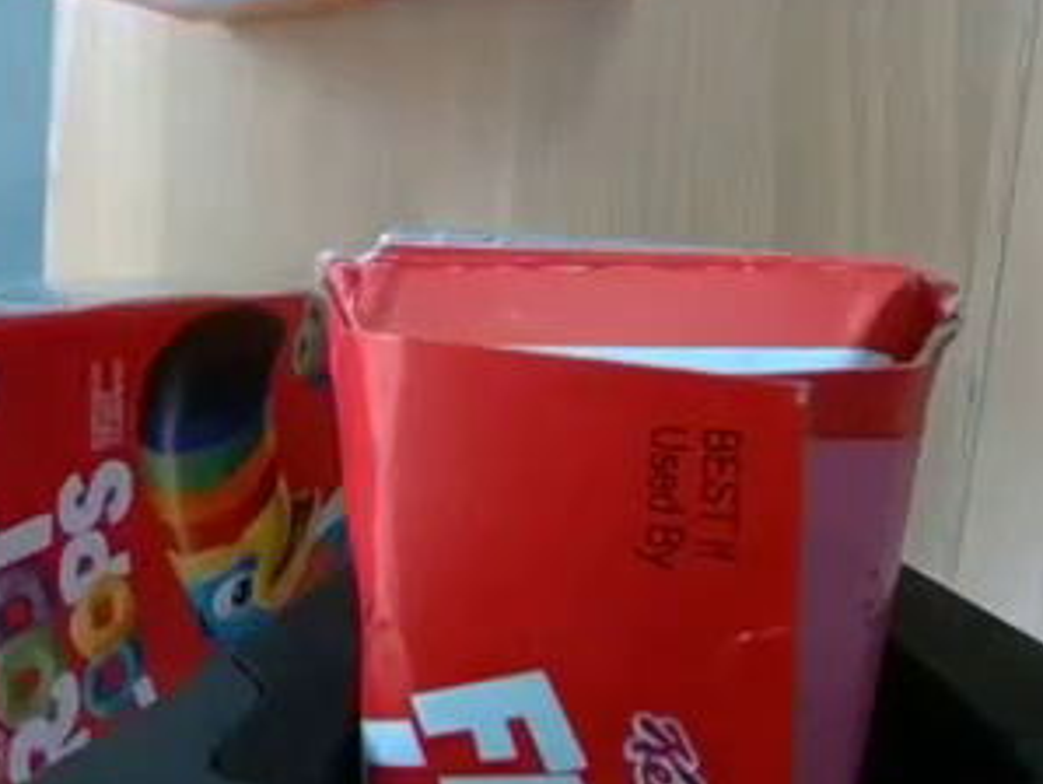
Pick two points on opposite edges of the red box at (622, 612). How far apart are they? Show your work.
Actual span ≈ 3.1 cm
Endpoints: (362, 612), (887, 612)
Span in the image = 887 − 362 = 525 px
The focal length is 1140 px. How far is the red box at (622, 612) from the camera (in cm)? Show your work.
Depth = focal length × actual span ÷ span in the image = 1140 × 3.1 ÷ 525 = 6.7 cm
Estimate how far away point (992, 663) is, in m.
0.074
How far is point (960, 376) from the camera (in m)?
0.322
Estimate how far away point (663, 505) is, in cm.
6.3
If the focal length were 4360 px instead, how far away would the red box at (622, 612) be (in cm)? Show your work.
Depth = focal length × actual span ÷ span in the image = 4360 × 3.1 ÷ 525 = 25.7 cm
